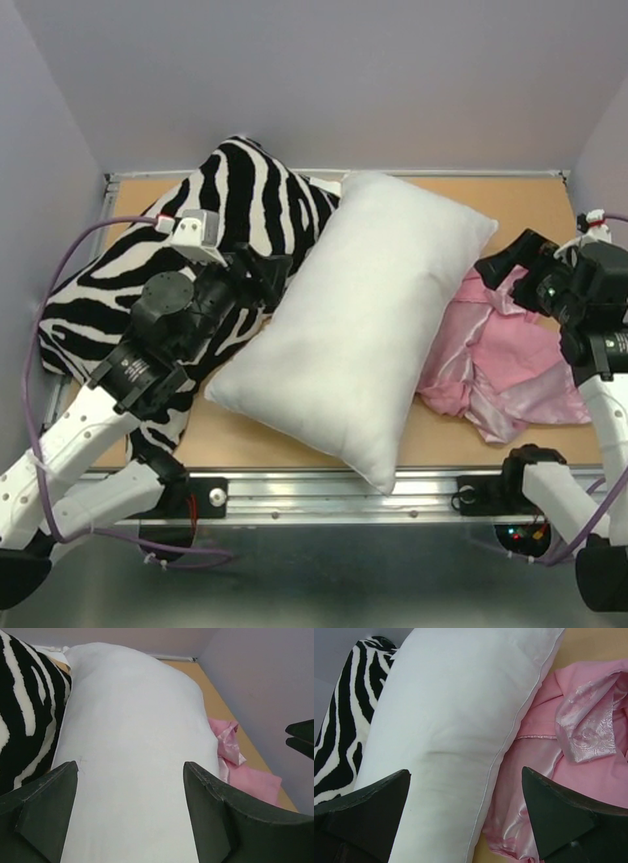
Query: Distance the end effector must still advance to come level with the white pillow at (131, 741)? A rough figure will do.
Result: Approx. 13 centimeters.
